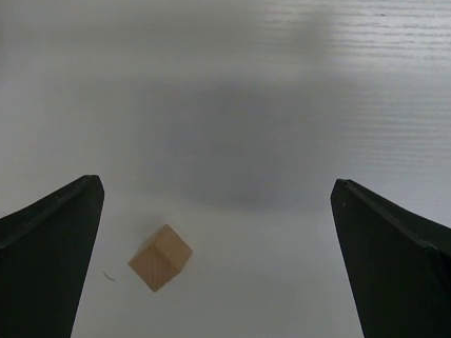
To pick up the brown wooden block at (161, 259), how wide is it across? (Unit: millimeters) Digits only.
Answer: 40
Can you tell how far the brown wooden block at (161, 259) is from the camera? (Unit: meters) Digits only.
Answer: 0.293
